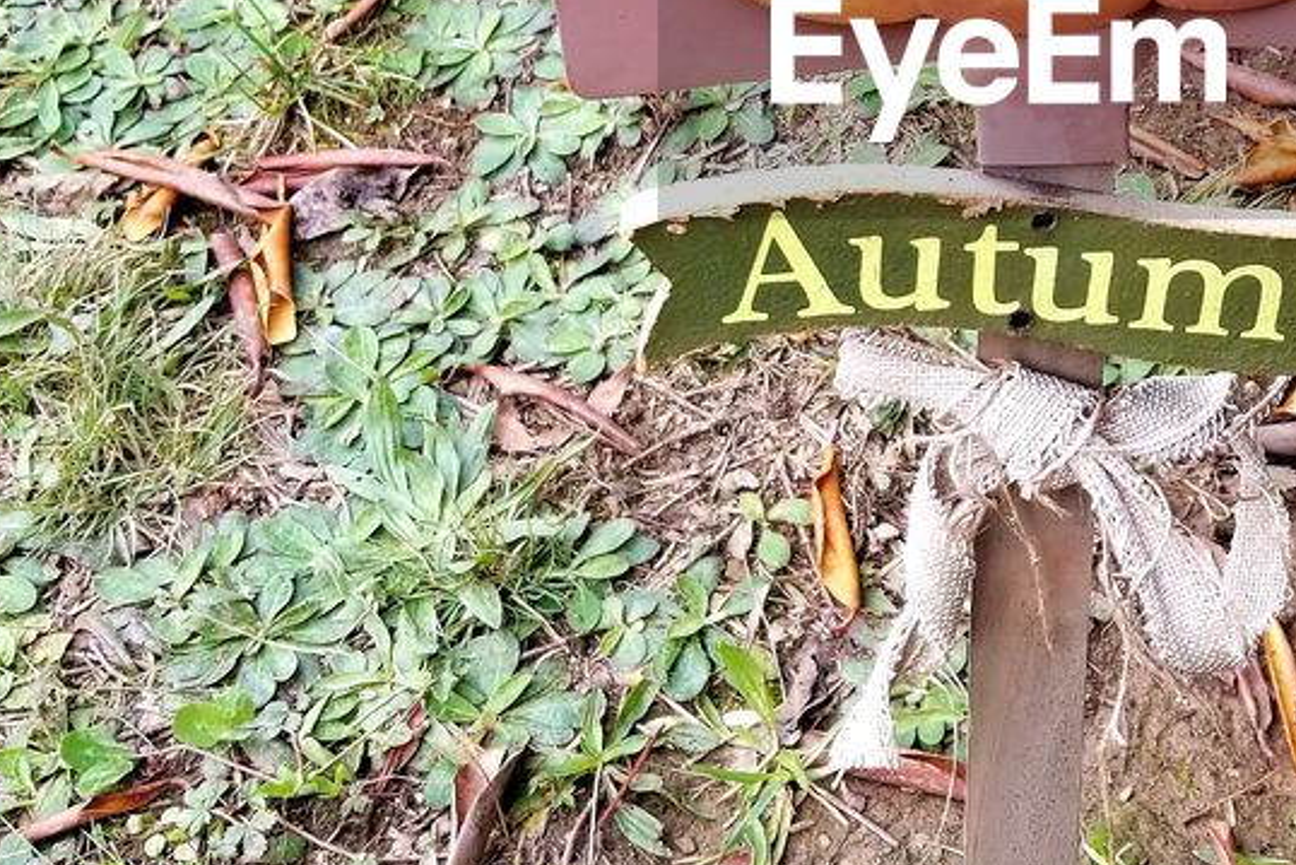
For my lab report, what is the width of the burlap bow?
4.7 in.
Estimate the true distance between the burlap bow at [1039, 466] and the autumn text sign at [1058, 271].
3.3 in.
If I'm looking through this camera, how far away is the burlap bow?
31.4 in.
